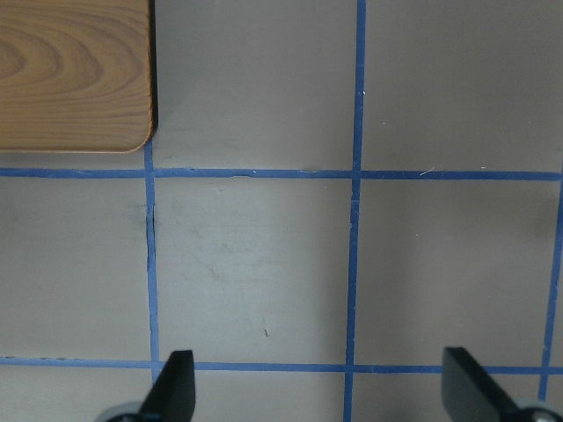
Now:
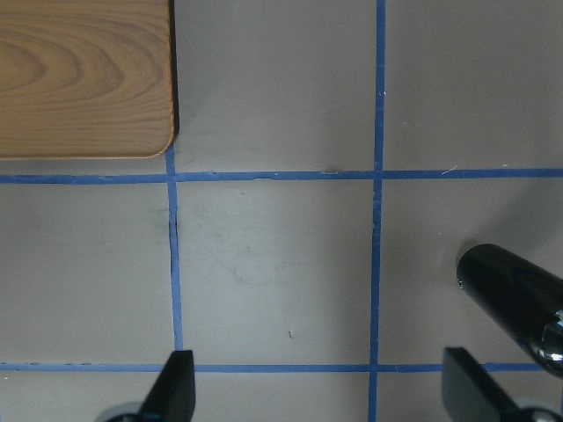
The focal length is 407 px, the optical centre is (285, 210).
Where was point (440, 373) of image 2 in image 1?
[418, 374]
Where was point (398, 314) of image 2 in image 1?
[375, 314]
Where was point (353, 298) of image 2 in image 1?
[330, 297]
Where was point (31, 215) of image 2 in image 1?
[8, 208]
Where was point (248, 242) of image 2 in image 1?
[225, 239]
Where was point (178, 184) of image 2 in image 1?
[156, 179]
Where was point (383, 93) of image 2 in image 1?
[362, 93]
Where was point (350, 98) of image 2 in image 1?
[330, 96]
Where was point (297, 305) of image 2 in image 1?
[274, 304]
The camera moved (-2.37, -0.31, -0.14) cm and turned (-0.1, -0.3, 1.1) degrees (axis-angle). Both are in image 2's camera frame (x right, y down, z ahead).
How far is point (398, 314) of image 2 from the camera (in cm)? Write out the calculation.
In image 1: (375, 314)
Lens distortion: small
Corrected for the turn = (375, 314) rotated by (0.1, 0.3, -1.1) degrees = (379, 312)
Shift in x = 379 - 398 = -19 px
Pixels from centre = 379 - 285 = 94 px
Depth = (focal length × move right - pixels from centre × move ahead) / shift = (407 × (-2.37) - 94 × (-0.14)) / (-19) = (-964.59 - (-13.16)) / (-19) = -951.43 / (-19) = 50.1 cm
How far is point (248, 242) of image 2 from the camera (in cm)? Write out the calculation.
In image 1: (225, 239)
Lens distortion: small
Corrected for the turn = (225, 239) rotated by (0.1, 0.3, -1.1) degrees = (228, 239)
Shift in x = 228 - 248 = -20 px
Pixels from centre = 228 - 285 = -57 px
Depth = (focal length × move right - pixels from centre × move ahead) / shift = (407 × (-2.37) - (-57) × (-0.14)) / (-20) = (-964.59 - 7.98) / (-20) = -972.57 / (-20) = 48.6 cm
